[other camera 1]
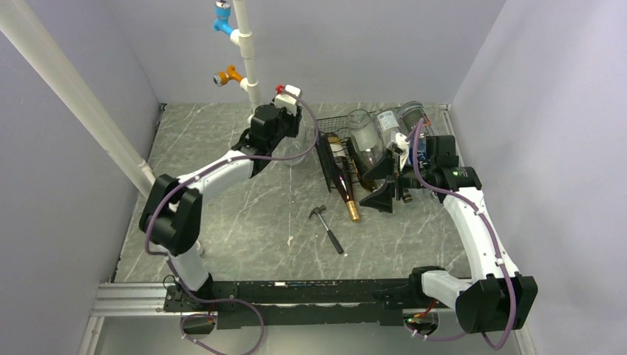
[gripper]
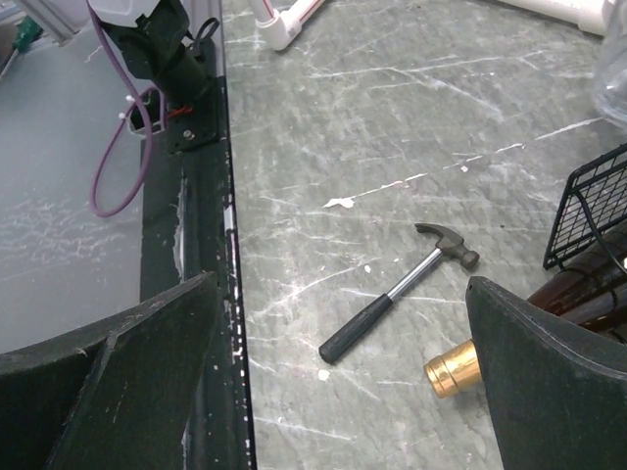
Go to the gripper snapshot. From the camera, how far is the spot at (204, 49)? approx. 63.0cm
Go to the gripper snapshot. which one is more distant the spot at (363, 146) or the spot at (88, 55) the spot at (88, 55)
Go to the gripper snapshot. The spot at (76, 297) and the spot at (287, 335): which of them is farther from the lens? the spot at (76, 297)
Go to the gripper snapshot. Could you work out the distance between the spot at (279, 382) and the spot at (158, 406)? approx. 30.2cm
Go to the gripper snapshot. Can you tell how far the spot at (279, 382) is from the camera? approx. 39.8cm
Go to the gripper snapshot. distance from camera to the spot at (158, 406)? approx. 11.2cm
